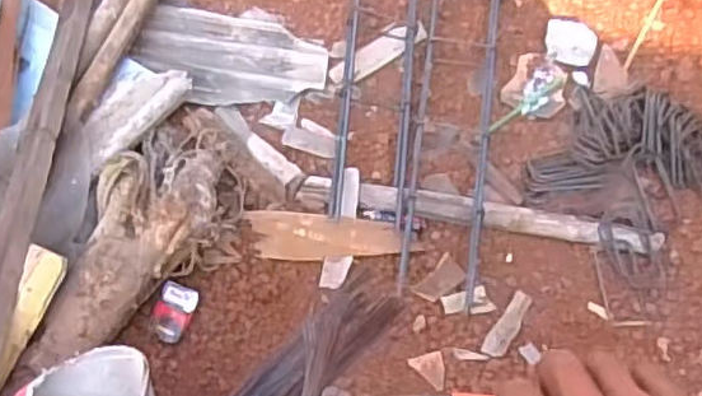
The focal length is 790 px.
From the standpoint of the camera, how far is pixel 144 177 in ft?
4.682

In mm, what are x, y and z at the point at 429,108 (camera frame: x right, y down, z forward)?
(168, -194, 1734)

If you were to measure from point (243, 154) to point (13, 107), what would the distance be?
47.4 cm

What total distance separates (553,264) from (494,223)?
14.2 cm

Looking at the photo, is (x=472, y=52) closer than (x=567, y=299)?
No

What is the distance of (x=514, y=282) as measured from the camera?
1.599 meters

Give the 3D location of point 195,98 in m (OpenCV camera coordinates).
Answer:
(-0.341, -0.217, 1.710)

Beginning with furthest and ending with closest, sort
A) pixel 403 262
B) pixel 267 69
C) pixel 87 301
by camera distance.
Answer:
pixel 267 69 → pixel 403 262 → pixel 87 301

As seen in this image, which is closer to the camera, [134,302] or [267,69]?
[134,302]

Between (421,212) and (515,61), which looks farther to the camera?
(515,61)

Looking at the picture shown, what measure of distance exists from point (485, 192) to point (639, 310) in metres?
0.369

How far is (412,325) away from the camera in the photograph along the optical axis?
1.534 meters

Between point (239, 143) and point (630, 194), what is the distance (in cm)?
79.2

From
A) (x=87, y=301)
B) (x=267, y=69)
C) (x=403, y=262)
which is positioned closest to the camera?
(x=87, y=301)

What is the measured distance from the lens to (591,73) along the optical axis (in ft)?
5.978

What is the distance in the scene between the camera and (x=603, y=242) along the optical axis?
161.2cm

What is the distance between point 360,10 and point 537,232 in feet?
2.168

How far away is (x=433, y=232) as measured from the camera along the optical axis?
162.2cm

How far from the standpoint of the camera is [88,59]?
159.0 cm

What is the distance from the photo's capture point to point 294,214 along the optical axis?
159.6cm

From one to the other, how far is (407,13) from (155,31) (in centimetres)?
57.7

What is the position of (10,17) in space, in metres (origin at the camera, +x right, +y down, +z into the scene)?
(-0.717, -0.381, 1.619)

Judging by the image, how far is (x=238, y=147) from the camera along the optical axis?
1611mm
